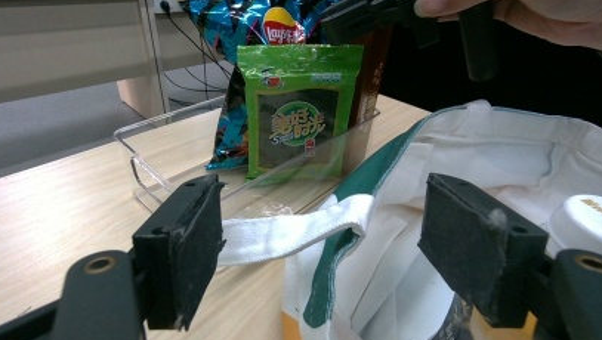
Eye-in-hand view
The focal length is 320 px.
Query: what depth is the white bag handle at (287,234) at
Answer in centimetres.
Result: Approx. 16.2 cm.
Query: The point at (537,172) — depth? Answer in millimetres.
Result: Approx. 304 mm.
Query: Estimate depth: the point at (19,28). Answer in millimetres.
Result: Approx. 1125 mm.
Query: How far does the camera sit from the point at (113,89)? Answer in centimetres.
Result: Approx. 212.2 cm.
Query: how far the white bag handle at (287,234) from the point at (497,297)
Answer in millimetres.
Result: Approx. 104 mm.
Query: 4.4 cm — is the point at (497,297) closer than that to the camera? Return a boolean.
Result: False
